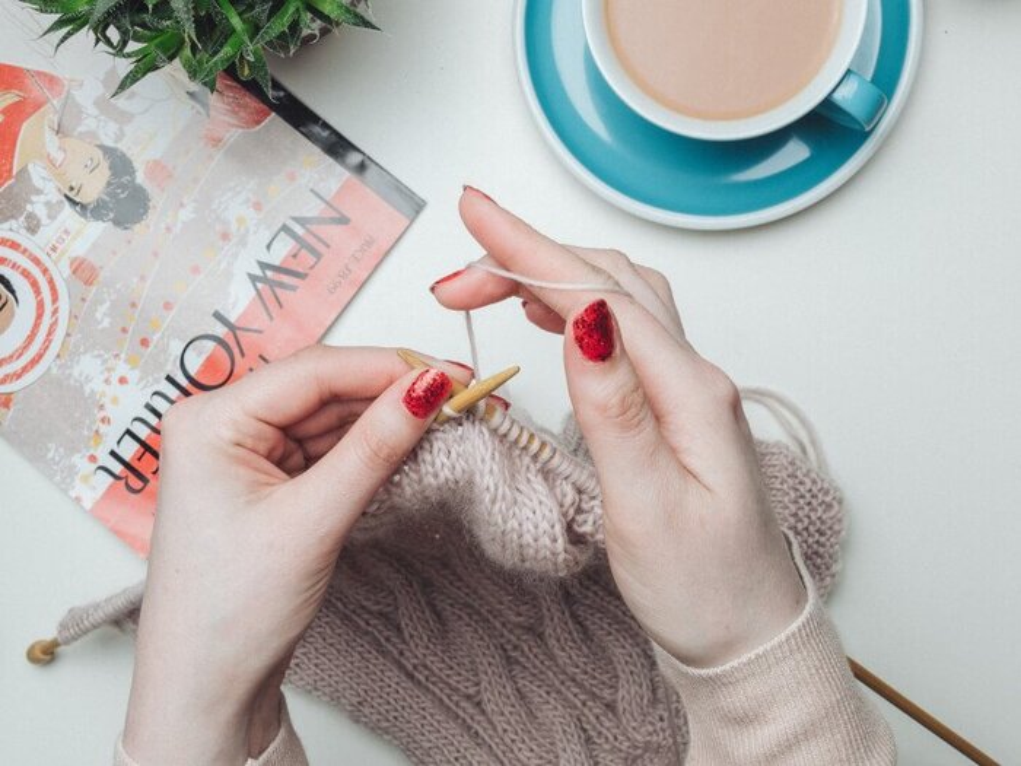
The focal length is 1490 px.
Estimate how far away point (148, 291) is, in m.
0.587
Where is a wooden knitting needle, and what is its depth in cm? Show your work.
Position in the image: (856, 668)
Opposite edges: (401, 349), (996, 765)
Size in the image = √((996 - 401)² + (765 - 349)²) = 726 px
Real size ≈ 26.0 cm
Depth = focal length · real size / size in the image = 1490 · 26.0 / 726 = 53.4 cm
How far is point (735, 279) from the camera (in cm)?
57.8
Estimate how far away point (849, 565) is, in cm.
58.1
